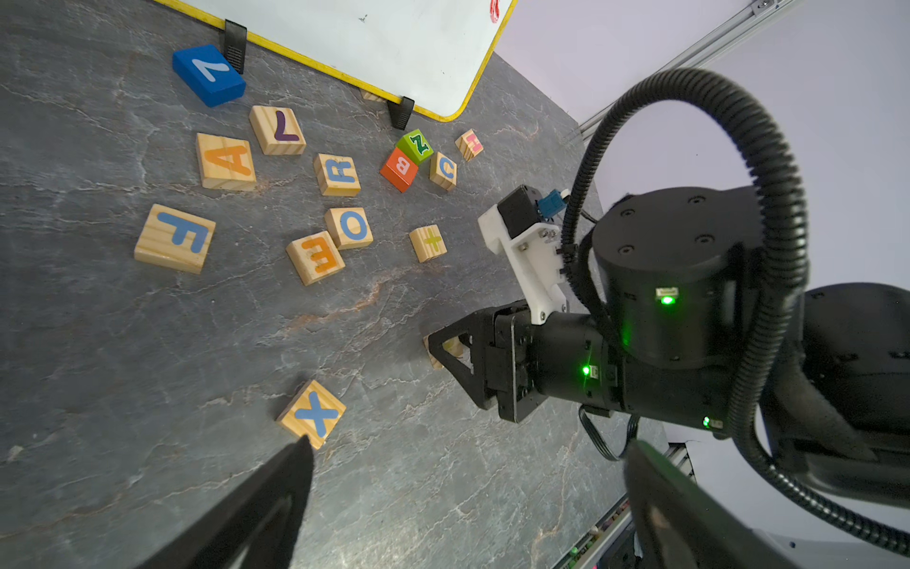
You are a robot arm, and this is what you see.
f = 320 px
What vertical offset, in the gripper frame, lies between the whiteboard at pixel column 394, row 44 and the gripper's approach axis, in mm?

Up 138 mm.

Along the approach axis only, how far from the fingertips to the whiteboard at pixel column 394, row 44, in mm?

302 mm.

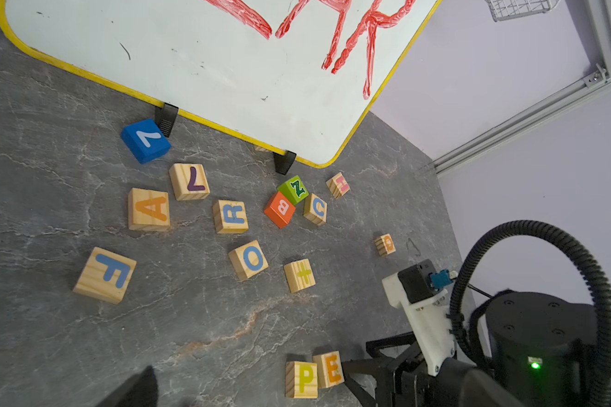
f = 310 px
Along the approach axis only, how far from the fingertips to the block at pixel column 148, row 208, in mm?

177 mm.

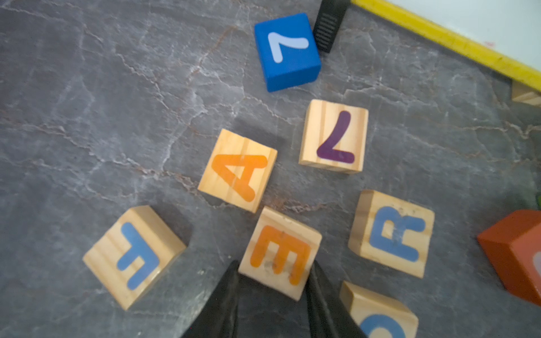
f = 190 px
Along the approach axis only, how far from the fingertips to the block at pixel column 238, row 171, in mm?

16 mm.

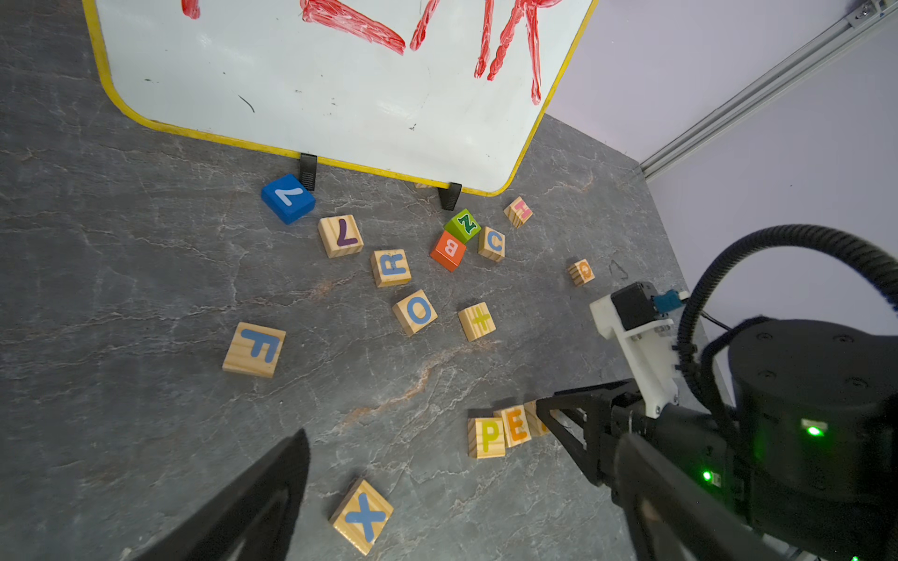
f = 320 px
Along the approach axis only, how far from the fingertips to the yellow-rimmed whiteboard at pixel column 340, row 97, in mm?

239 mm.

